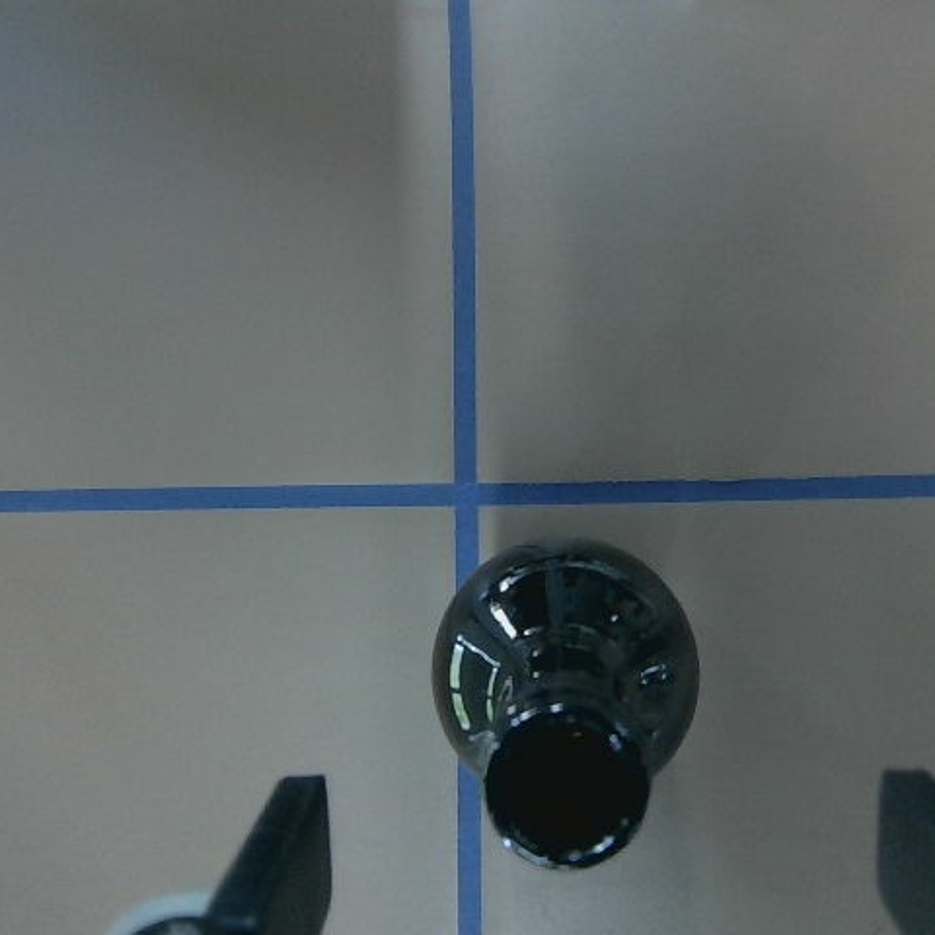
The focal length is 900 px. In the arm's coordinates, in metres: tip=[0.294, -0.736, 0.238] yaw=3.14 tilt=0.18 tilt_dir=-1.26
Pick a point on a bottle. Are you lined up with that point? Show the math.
Bottle: at (558, 702)
Going straight down, the gripper lands at: (596, 794)
Gap right in the picture ≈ -0.006 m
Gap up in the picture ≈ 0.019 m
Picture right, in the arm's axes = (cos(yaw), sin(yaw)) = (cos(3.14), sin(3.14)) = (-1.000, 0.002)
Picture up, in the arm's axes = (-sin(yaw), cos(yaw)) = (-0.002, -1.000)
Move = gap right * picture right + gap up * picture up = -0.006 * (-1.000, 0.002) + 0.019 * (-0.002, -1.000) = (0.006, -0.019) m
New position = tip + move = (0.294, -0.736) + (0.006, -0.019) = (0.300, -0.755) m
Distance to move = sqrt(0.006^2 + (-0.019)^2) = 0.01992 m
Lined up (within 0.02 m)? 0.01992 < 0.02, so yes
